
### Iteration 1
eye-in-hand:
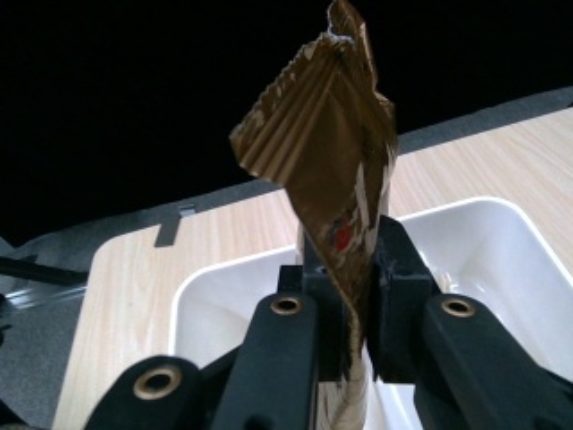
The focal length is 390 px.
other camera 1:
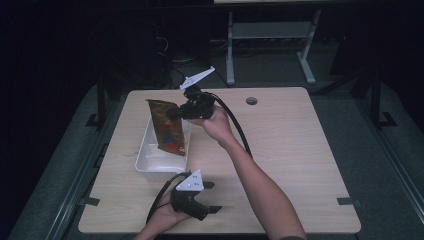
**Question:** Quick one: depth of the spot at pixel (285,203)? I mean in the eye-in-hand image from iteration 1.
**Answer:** 0.437 meters from the camera.

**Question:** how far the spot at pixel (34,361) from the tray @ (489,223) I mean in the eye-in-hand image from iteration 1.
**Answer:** Somewhere around 1.345 meters.


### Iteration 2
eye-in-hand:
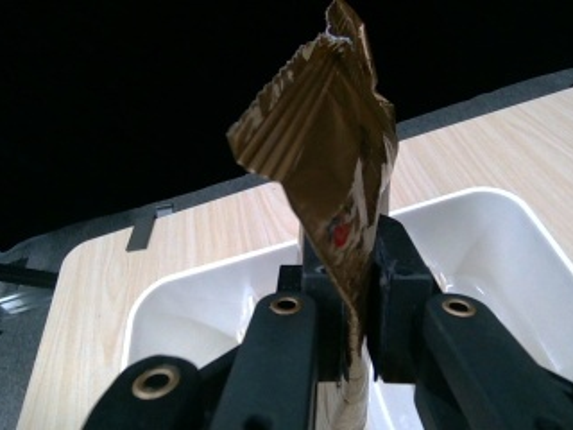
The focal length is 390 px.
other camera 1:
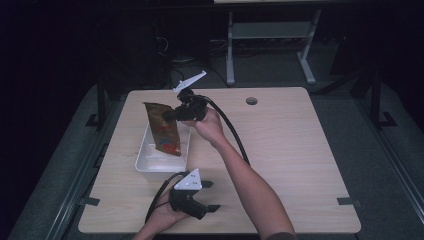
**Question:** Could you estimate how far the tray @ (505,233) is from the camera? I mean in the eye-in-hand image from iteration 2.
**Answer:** That's 0.230 meters.

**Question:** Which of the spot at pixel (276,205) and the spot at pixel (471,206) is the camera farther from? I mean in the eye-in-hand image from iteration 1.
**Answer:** The spot at pixel (276,205) is further away.

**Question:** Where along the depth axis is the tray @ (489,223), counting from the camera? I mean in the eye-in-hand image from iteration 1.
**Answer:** 0.266 meters, roughly.

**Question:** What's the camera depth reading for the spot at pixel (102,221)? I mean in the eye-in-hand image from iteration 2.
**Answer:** The camera is 1.286 meters from the spot at pixel (102,221).

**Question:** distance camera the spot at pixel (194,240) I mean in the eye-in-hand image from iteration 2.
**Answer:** 0.390 meters from the camera.

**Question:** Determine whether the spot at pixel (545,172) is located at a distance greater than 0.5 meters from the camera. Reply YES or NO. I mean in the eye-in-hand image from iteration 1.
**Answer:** NO

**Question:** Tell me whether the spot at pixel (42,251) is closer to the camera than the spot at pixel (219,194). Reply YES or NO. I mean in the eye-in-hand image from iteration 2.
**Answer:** NO

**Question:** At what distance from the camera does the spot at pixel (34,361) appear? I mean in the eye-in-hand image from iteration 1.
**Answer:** 1.186 meters or so.

